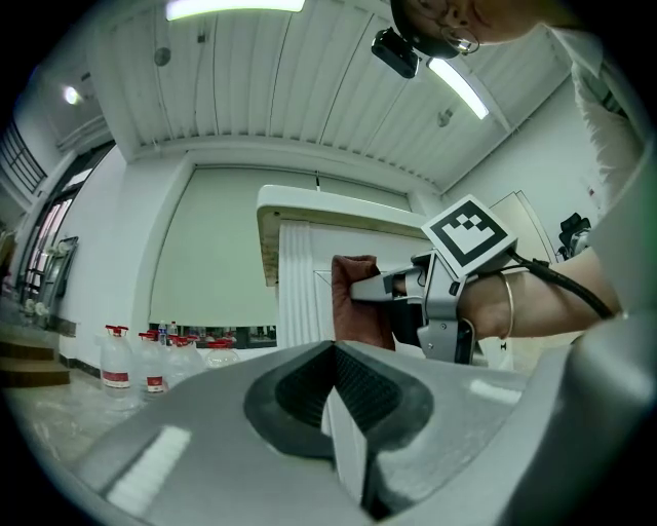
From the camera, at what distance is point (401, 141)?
1847 millimetres

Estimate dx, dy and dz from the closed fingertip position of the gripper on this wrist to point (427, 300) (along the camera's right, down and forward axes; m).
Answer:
(0.078, -0.021, 0.011)

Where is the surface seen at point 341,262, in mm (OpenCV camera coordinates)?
(16, -2, 214)

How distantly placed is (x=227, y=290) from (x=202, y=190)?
4.300 ft

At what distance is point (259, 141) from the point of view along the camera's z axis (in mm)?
1615

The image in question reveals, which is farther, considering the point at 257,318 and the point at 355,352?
the point at 257,318

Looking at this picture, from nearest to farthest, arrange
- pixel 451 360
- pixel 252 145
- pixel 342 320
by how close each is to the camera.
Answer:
pixel 451 360 → pixel 342 320 → pixel 252 145

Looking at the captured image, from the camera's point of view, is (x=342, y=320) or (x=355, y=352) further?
(x=342, y=320)

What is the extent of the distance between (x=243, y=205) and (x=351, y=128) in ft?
5.703

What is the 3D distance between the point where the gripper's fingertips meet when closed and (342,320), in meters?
0.089

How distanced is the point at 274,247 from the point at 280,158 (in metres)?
2.098

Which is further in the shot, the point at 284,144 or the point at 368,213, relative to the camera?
the point at 284,144

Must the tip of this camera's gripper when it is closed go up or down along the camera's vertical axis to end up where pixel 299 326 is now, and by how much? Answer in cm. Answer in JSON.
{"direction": "down", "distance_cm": 3.1}

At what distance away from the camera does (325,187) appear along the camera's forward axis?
6.656 ft

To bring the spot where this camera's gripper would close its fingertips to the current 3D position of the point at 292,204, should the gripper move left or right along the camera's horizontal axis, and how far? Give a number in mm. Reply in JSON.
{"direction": "left", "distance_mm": 68}

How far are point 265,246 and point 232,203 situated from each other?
5.448 feet

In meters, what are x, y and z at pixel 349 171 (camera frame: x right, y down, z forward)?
(0.301, -1.410, 2.128)

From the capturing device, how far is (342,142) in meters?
1.895

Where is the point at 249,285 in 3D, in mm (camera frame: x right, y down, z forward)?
(-716, 191, 1294)

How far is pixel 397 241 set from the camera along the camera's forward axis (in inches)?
13.12

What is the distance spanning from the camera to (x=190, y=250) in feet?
3.953

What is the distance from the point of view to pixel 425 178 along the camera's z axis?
2.523 meters

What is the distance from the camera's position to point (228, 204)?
1500 mm

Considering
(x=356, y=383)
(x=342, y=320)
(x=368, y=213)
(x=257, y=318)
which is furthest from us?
(x=257, y=318)

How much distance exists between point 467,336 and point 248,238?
1.663 m

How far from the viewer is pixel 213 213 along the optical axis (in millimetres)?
1410

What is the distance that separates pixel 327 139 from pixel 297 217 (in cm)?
231.9
